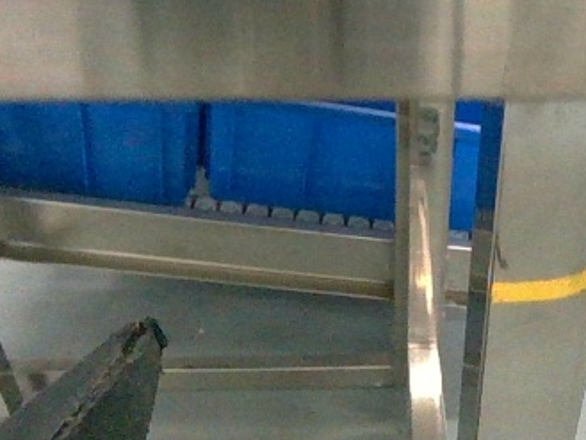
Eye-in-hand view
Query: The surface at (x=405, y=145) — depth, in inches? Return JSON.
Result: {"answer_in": 31.8}
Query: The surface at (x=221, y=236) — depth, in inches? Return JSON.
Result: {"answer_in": 37.6}
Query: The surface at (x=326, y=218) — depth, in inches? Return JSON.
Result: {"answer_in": 38.8}
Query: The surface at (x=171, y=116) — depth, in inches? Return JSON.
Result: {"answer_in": 36.1}
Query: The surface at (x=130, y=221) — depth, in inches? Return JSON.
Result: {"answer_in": 37.6}
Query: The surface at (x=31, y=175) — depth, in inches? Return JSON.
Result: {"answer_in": 38.9}
